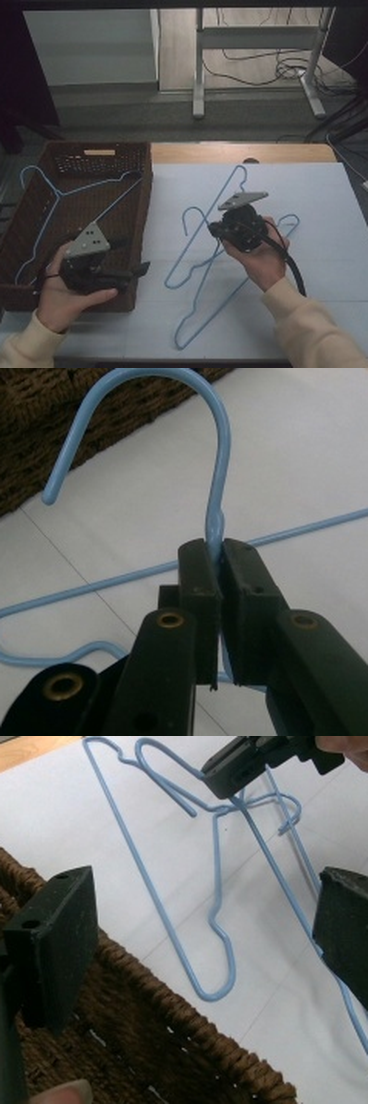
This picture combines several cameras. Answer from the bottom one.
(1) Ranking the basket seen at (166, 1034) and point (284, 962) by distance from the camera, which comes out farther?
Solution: That would be point (284, 962).
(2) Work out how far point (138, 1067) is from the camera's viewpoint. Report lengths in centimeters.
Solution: Depth: 20cm.
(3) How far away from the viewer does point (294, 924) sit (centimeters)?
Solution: Approximately 29cm.
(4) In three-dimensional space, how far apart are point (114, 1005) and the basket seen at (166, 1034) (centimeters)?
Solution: About 3cm apart.
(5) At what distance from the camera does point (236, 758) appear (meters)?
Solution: Maybe 0.22m.
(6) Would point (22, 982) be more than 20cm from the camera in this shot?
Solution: nope
